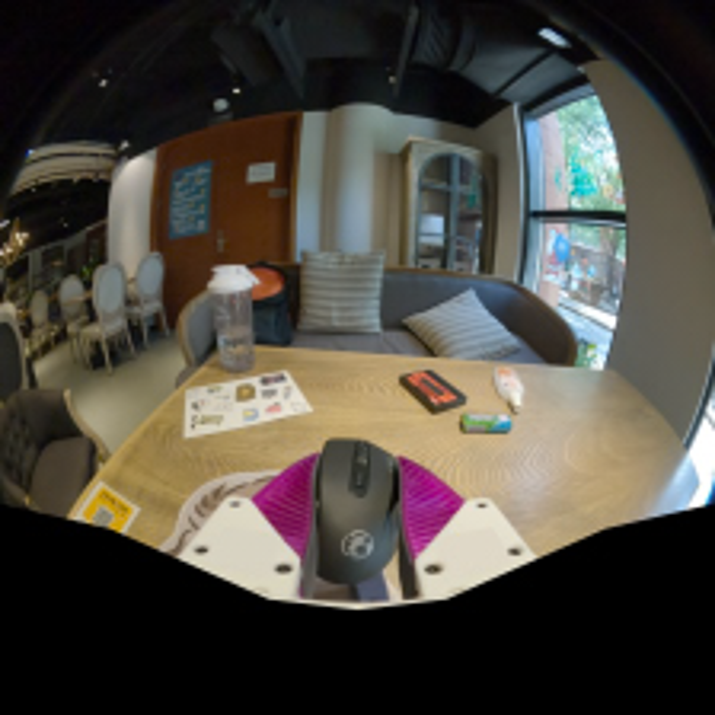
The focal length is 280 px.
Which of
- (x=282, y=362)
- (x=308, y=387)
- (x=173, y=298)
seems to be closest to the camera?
(x=308, y=387)

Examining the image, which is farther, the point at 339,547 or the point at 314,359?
the point at 314,359

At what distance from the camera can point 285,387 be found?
20.37 inches

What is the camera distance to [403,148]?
6.582ft

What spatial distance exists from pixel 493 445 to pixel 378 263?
3.949 feet

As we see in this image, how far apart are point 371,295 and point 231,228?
84.49 inches

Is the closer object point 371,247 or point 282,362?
point 282,362

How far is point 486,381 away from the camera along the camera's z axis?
0.57 metres

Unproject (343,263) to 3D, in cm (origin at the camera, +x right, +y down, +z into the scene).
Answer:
(-7.7, -48.3, 139.5)

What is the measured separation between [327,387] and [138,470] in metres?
0.37

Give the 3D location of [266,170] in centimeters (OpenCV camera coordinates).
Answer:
(-95.0, -192.6, 231.0)

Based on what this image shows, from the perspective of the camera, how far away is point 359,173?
221.5 centimetres

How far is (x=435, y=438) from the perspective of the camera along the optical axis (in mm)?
399

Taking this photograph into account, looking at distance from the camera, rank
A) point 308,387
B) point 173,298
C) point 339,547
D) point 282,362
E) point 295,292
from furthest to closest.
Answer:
point 173,298 → point 295,292 → point 282,362 → point 308,387 → point 339,547

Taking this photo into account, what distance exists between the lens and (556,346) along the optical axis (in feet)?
3.70

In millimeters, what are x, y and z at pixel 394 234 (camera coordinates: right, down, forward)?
(353, -1189, 2536)

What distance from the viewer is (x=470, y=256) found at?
93.75 inches

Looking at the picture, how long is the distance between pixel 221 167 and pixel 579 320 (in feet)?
11.63

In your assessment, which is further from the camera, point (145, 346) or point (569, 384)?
point (145, 346)

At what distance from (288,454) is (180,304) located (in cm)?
341.6

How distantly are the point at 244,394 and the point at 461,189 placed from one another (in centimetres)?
247.4

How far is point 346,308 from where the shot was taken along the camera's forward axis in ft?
4.58

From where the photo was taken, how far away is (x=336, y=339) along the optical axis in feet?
4.42
